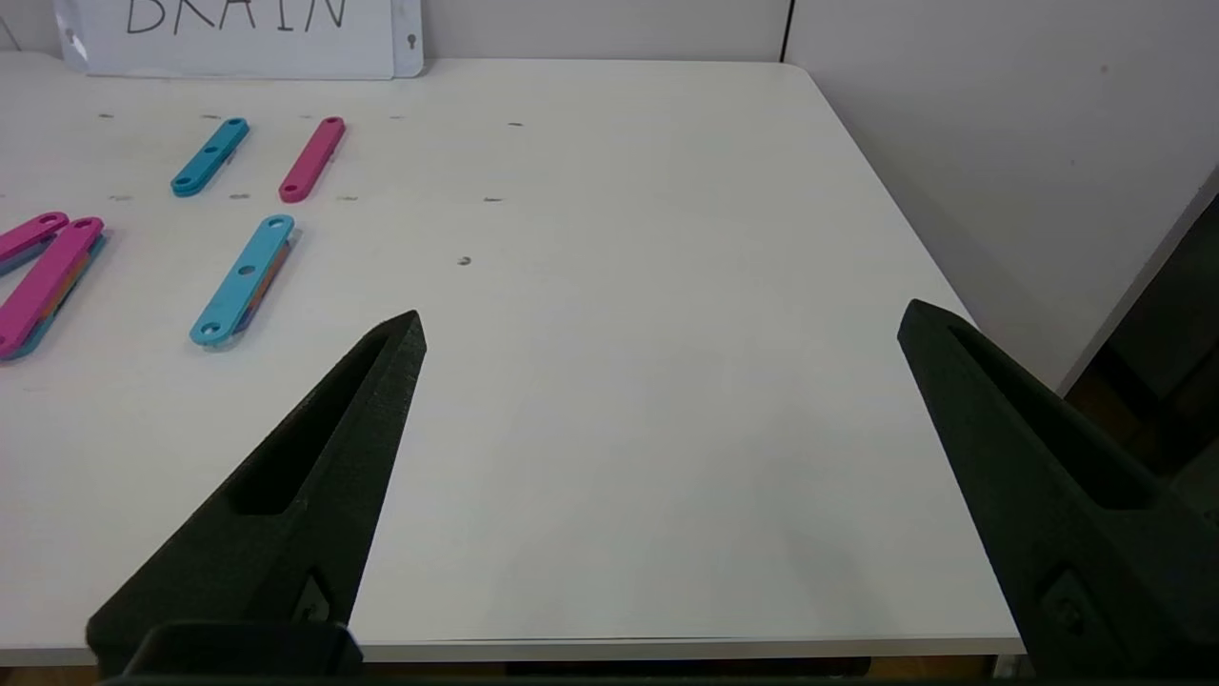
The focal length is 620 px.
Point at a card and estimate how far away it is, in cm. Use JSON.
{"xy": [239, 33], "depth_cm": 59.1}
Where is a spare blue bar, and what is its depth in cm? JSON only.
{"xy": [209, 155], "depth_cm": 46.5}
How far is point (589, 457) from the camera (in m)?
0.278
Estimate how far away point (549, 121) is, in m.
0.540
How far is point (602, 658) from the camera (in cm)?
22.3
